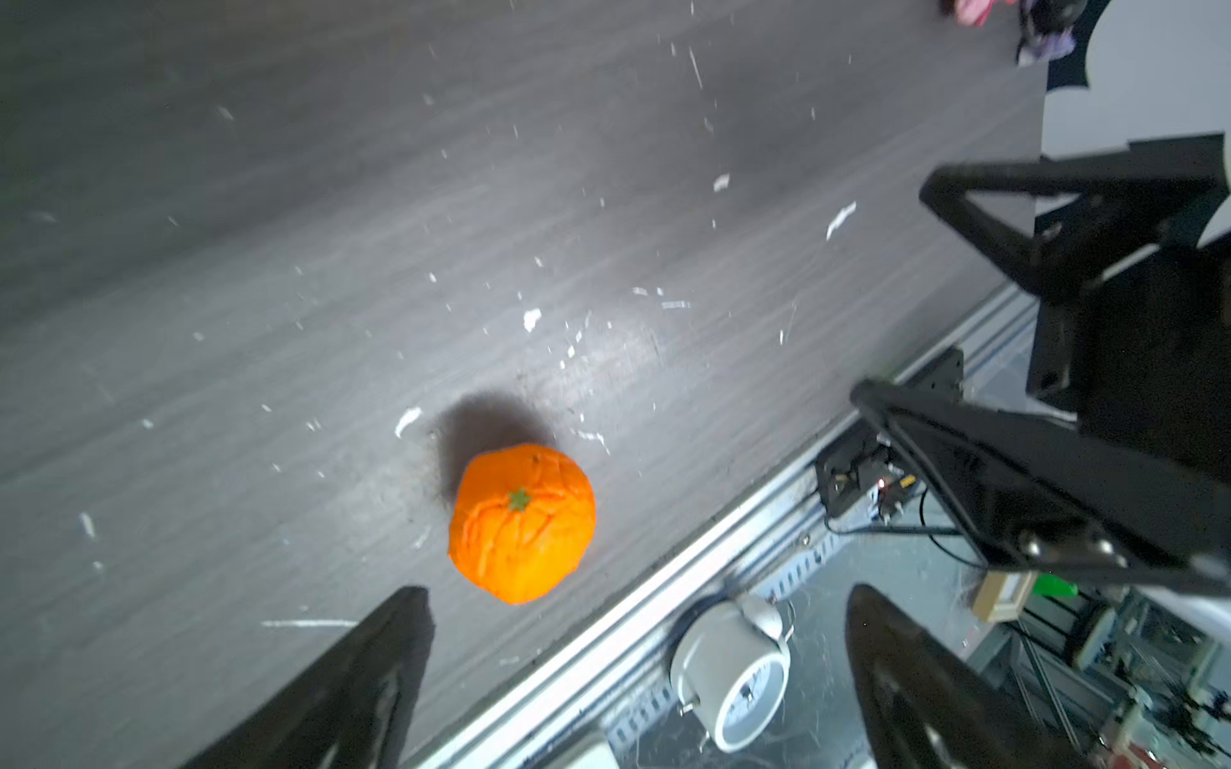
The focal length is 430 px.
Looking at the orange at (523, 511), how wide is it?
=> 2.4 inches
